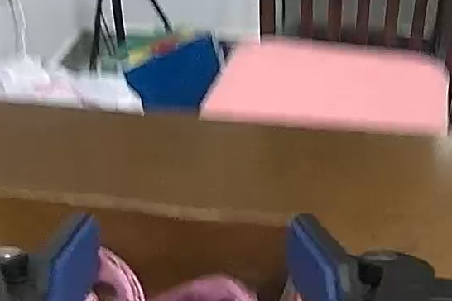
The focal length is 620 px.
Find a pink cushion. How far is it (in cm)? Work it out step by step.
Pixel: (282, 80)
Opposite edges: (219, 75), (448, 94)
Apparent span = √((448 - 219)² + (94 - 75)²) = 230 px
Physical span ≈ 36.5 cm
Distance from the camera = focal length · physical span / apparent span = 620 · 36.5 / 230 = 98.4 cm
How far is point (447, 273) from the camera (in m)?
0.320
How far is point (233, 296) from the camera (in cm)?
25.1
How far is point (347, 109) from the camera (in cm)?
88.9
